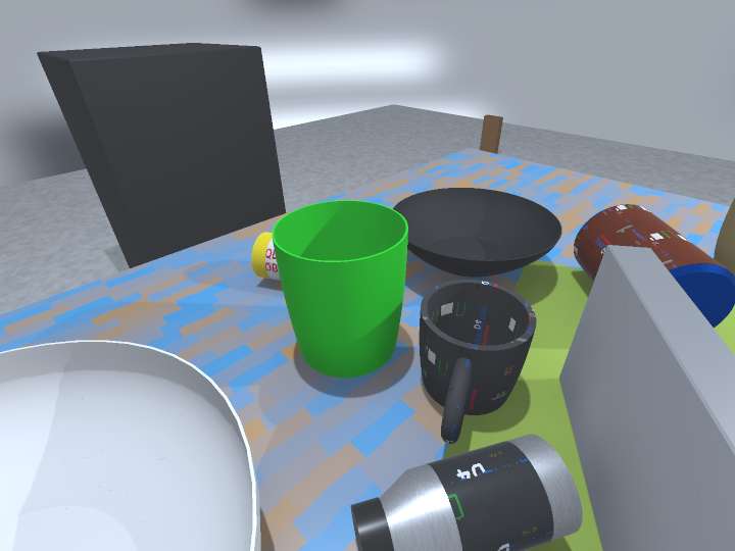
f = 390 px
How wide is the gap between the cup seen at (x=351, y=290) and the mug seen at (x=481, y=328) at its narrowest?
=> 1.6 cm.
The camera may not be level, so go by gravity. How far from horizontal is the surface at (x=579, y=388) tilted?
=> 90 degrees.
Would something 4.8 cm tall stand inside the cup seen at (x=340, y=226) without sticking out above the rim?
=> Yes.
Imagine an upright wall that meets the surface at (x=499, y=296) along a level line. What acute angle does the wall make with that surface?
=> 1 degree.
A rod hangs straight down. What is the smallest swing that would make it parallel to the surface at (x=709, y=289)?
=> 0 degrees.
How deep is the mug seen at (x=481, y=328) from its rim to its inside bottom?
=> 6.1 cm.
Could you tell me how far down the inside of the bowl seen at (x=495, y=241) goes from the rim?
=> 4.3 cm.
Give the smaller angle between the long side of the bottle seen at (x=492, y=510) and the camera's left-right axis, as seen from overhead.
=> 16 degrees.
